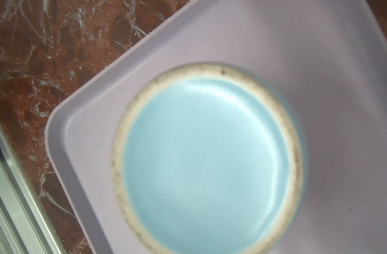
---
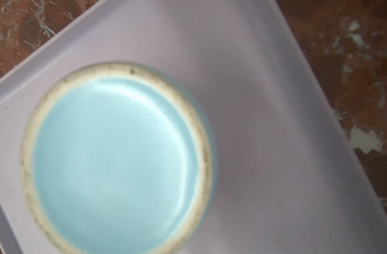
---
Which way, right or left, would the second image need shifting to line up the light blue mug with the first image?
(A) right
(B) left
A
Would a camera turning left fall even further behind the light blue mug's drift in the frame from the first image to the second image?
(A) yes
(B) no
B
